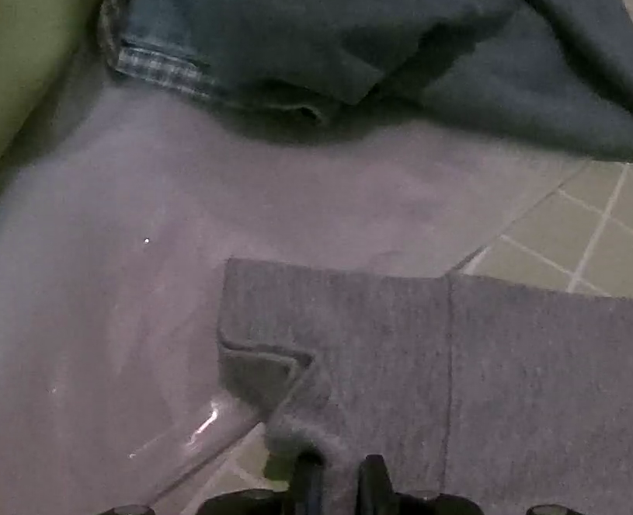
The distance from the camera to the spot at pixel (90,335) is 0.188 meters.
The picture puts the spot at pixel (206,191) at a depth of 0.236 meters.
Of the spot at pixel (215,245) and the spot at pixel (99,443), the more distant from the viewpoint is the spot at pixel (215,245).
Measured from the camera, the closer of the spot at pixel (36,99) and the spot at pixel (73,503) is the spot at pixel (73,503).
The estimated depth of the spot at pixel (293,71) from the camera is 0.234 meters.
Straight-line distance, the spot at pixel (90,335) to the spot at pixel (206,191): 0.079 meters.
